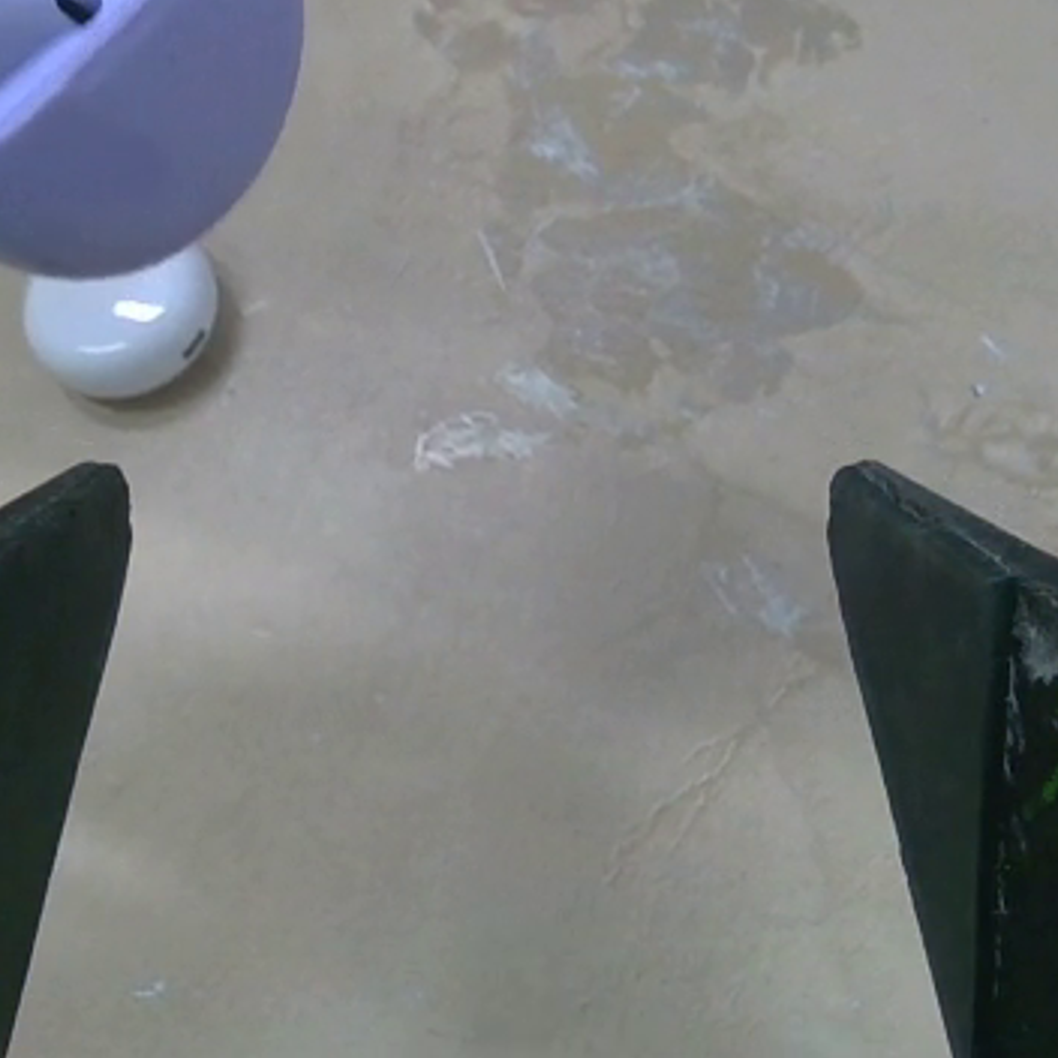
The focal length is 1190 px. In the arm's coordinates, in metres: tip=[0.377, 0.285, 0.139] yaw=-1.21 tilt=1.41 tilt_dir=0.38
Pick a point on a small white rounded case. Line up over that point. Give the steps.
Small white rounded case: pixel (121, 329)
Going straight down, the gripper lands at: (568, 715)
Offset right in the image ≈ -0.105 m
Offset up in the image ≈ 0.093 m
Image right, in the arm's axes = (cos(yaw), sin(yaw)) = (cos(-1.21), sin(-1.21)) = (0.353, -0.936)
Image up, in the arm's axes = (-sin(yaw), cos(yaw)) = (0.936, 0.353)
Move = offset right * image right + offset up * image up = -0.105 * (0.353, -0.936) + 0.093 * (0.936, 0.353) = (0.050, 0.131) m
Target = tip + move = (0.377, 0.285) + (0.050, 0.131) = (0.427, 0.416) m
Length of the move = sqrt(0.050^2 + 0.131^2) = 0.140 m
Lined up already (within 0.02 m)? 0.140 >= 0.02, so no
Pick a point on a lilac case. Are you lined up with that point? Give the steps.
Lilac case: pixel (109, 79)
Going straight down, the gripper lands at: (568, 715)
Offset right in the image ≈ -0.025 m
Offset up in the image ≈ 0.017 m
Image right, in the arm's axes = (cos(yaw), sin(yaw)) = (cos(-1.21), sin(-1.21)) = (0.353, -0.936)
Image up, in the arm's axes = (-sin(yaw), cos(yaw)) = (0.936, 0.353)
Move = offset right * image right + offset up * image up = -0.025 * (0.353, -0.936) + 0.017 * (0.936, 0.353) = (0.007, 0.029) m
Target = tip + move = (0.377, 0.285) + (0.007, 0.029) = (0.384, 0.314) m
Length of the move = sqrt(0.007^2 + 0.029^2) = 0.030 m
Lined up (within 0.02 m)? 0.030 >= 0.02, so no
